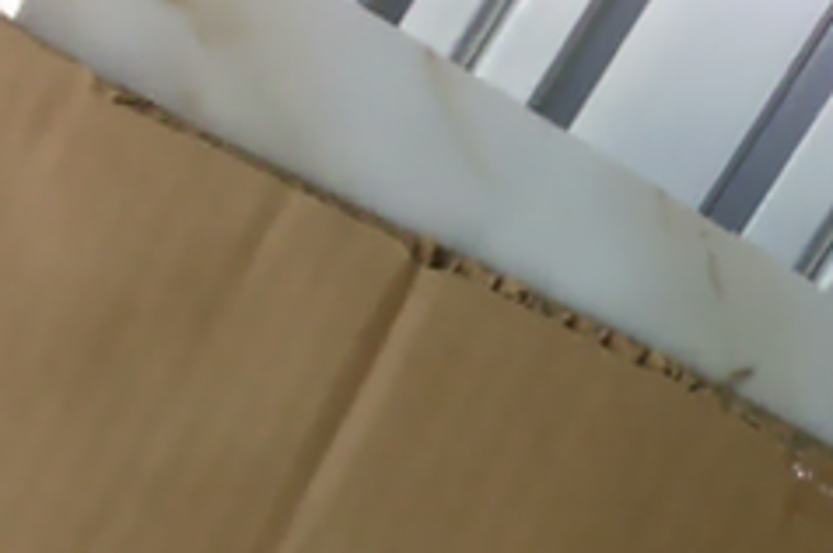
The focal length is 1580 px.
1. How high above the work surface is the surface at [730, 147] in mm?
around 0 mm
